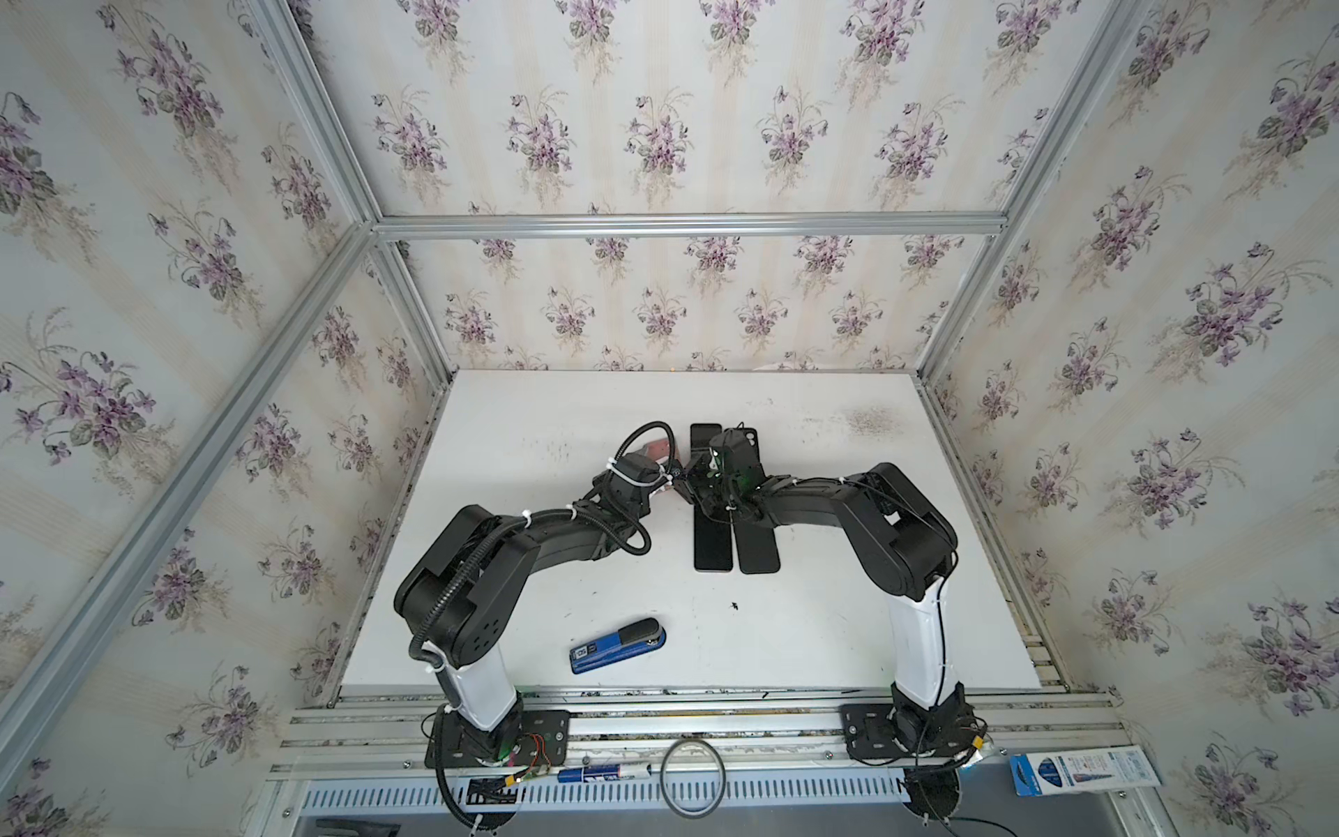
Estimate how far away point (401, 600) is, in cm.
48.2
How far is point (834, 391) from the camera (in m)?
1.241
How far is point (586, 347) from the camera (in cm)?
123.6
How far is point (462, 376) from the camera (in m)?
1.240
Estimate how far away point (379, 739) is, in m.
0.749
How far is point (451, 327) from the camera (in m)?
1.195
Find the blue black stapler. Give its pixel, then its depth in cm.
(646, 633), 79.1 cm
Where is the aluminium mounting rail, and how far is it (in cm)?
(752, 728), 75.8 cm
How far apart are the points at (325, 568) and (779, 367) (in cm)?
102.6
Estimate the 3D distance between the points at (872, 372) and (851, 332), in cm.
12.9
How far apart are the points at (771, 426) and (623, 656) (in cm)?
57.6
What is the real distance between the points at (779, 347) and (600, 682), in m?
0.832
